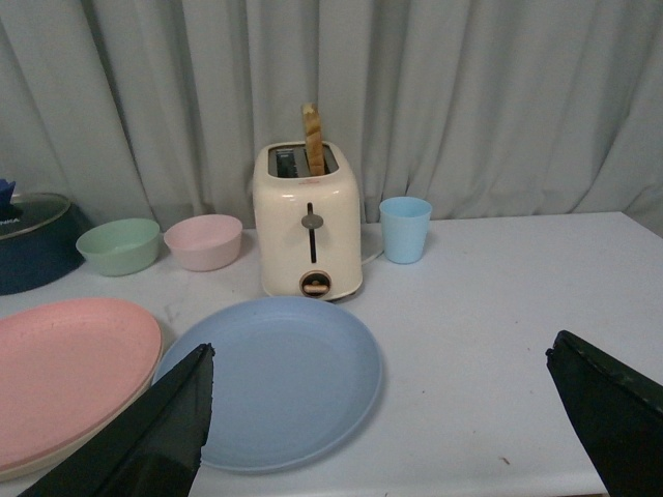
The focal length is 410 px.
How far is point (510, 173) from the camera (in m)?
0.705
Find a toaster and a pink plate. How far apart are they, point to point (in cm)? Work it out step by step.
Toaster: at (307, 212), depth ≈ 47.6 cm
Pink plate: at (79, 357), depth ≈ 46.5 cm
Difference in the image plane ≈ 30.7 cm
Depth difference = 47.6 − 46.5 = 1.1 cm
Total distance = √(difference in the image plane² + depth difference²) = √(30.7² + 1.1²) = 30.7 cm
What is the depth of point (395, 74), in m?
0.610
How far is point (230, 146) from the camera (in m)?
0.643
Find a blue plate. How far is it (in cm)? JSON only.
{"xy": [297, 362], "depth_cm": 45.2}
